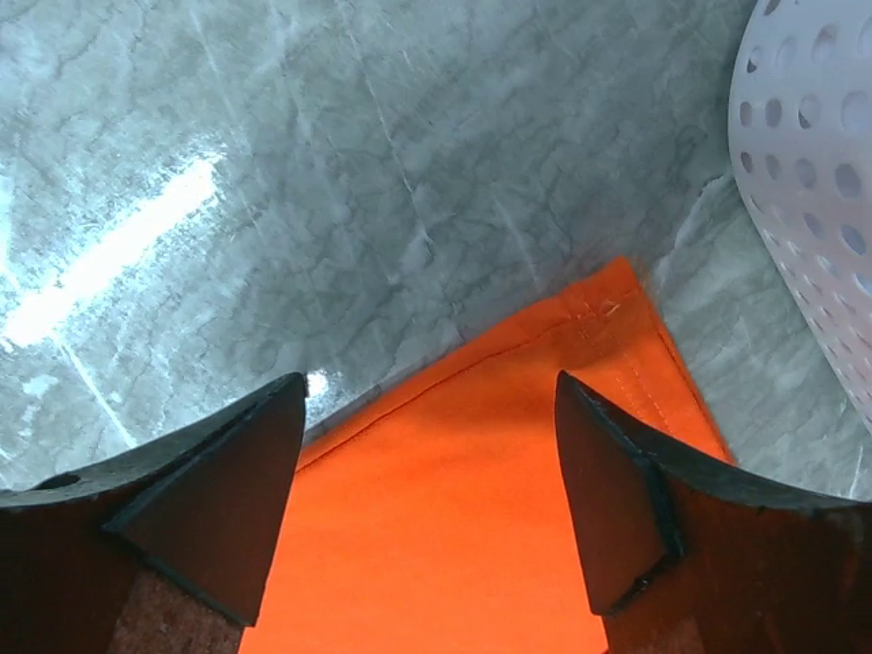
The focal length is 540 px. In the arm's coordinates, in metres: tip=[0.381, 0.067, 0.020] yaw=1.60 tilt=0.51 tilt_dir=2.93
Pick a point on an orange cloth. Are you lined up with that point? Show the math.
Orange cloth: at (425, 541)
Where the gripper would land: (425, 375)
Gap right in the image ~ -0.001 m
Gap up in the image ~ -0.064 m
Image right, in the arm's axes = (cos(yaw), sin(yaw)) = (cos(1.60), sin(1.60)) = (-0.029, 1.000)
Image up, in the arm's axes = (-sin(yaw), cos(yaw)) = (-1.000, -0.029)
Move = gap right * image right + gap up * image up = -0.001 * (-0.029, 1.000) + (-0.064) * (-1.000, -0.029) = (0.064, 0.001) m
New position = tip + move = (0.381, 0.067) + (0.064, 0.001) = (0.445, 0.068) m
Length of the move = sqrt(0.064**2 + 0.001**2) = 0.064 m
Lined up (within 0.02 m)? 0.064 >= 0.02, so no
